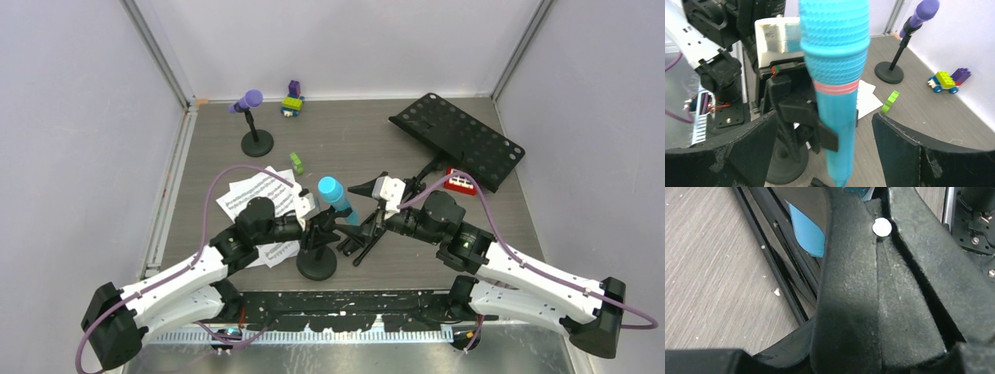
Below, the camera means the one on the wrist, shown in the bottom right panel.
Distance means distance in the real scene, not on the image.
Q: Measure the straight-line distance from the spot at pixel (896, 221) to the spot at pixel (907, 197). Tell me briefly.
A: approx 0.008 m
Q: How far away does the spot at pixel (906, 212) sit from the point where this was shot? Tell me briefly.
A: 0.064 m, roughly.
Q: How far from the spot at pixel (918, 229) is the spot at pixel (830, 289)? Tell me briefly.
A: About 0.025 m, straight-line.
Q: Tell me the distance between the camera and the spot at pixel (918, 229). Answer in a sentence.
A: It's about 0.062 m away.
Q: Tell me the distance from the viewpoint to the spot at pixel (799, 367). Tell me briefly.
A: 0.060 m from the camera.
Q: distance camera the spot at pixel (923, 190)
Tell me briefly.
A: About 0.444 m.
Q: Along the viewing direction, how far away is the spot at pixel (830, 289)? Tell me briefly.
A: About 0.058 m from the camera.
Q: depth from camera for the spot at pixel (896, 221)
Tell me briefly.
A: Close to 0.063 m.
